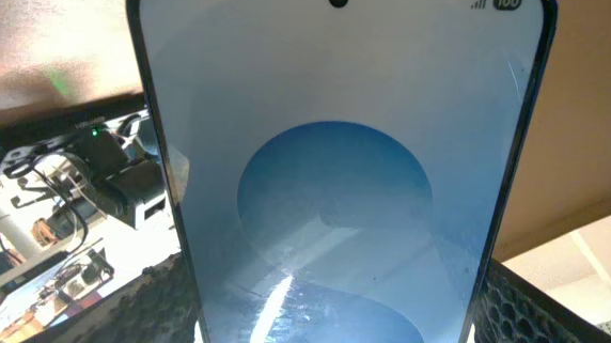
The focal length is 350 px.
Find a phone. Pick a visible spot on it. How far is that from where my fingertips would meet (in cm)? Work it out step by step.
Where the fingertips would meet: at (338, 274), depth ≈ 9.5 cm
Phone: at (342, 75), depth ≈ 6.5 cm
Ahead = object depth − fingertip depth = 6.5 − 9.5 = -3.0 cm
Right of the fingertips ≈ 0.1 cm
Down from the fingertips ≈ -4.8 cm
Straight-line distance = √(ahead² + right² + down²) = √((-3.0)² + 0.1² + (-4.8)²) = 5.7 cm
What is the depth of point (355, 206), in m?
0.076
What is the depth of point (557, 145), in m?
0.797
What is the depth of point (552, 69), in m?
0.747
